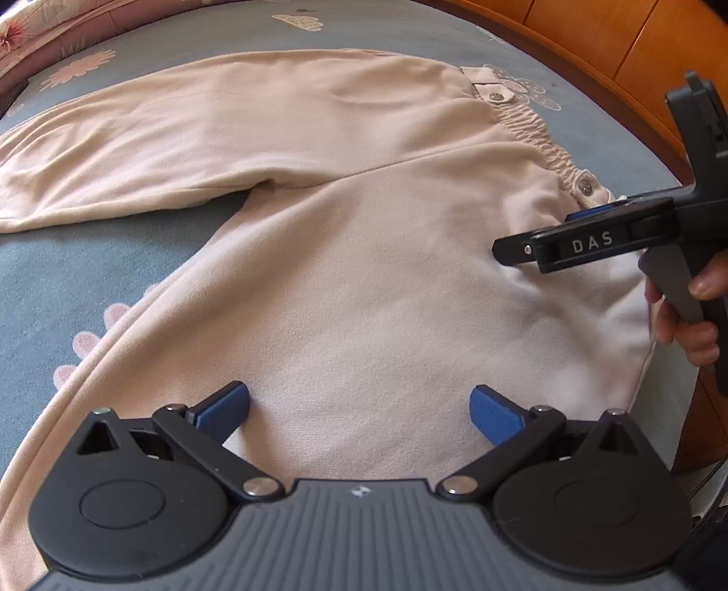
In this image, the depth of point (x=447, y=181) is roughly 22.7 centimetres.
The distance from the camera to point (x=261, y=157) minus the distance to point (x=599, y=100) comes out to -29.6 centimetres.
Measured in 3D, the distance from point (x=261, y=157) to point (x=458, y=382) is 18.6 centimetres.
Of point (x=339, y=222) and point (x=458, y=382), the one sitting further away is point (x=339, y=222).
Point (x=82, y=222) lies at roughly 17.5 centimetres from the camera.
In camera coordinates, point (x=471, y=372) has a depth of 16.5 centimetres.
